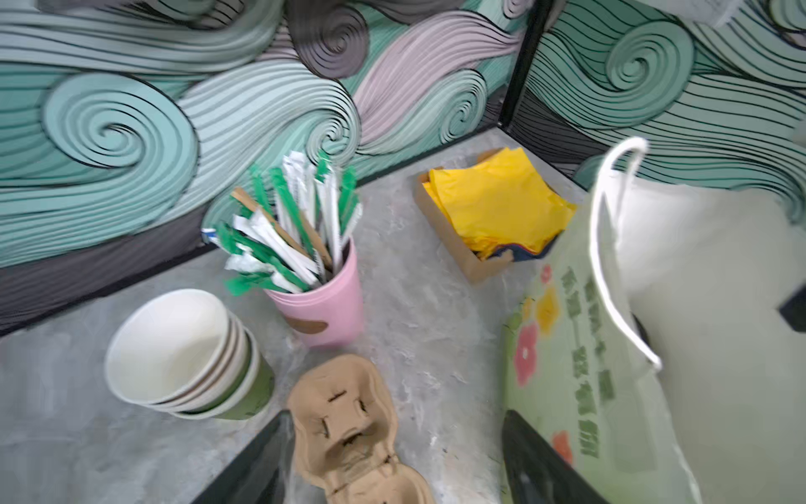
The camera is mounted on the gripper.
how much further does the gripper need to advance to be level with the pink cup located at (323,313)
roughly 0.191 m
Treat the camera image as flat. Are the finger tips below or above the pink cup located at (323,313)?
below
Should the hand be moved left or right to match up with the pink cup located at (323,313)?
left
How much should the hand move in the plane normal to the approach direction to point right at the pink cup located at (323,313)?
0.078 m left; 0.101 m down
